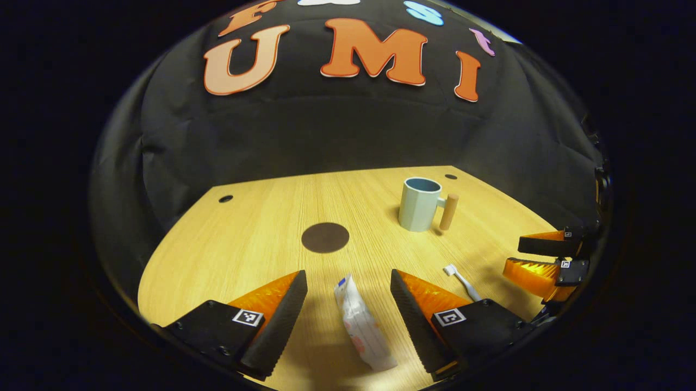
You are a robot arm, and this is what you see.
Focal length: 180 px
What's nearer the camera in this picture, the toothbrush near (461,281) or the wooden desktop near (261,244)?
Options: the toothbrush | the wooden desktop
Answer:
the toothbrush
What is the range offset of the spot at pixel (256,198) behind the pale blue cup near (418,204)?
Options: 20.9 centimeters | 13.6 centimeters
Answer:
20.9 centimeters
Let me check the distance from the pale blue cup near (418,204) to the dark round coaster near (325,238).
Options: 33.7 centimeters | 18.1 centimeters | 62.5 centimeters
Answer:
18.1 centimeters
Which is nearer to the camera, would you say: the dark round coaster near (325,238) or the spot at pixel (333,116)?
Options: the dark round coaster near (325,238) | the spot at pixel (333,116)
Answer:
the dark round coaster near (325,238)
